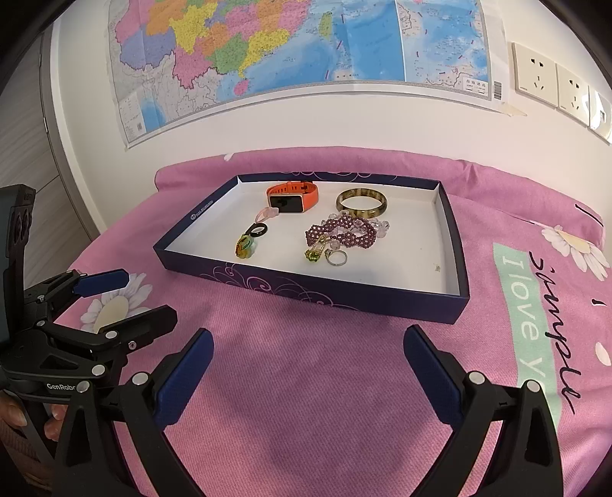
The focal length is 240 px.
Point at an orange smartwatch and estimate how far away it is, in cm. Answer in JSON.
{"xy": [292, 195], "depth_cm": 26.6}
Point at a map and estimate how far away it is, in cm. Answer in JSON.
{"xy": [166, 88], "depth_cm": 35.6}
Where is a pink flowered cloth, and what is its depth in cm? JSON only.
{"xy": [309, 401], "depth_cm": 12.5}
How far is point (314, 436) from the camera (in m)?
0.11
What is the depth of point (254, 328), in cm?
16.9
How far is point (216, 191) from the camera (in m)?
0.31
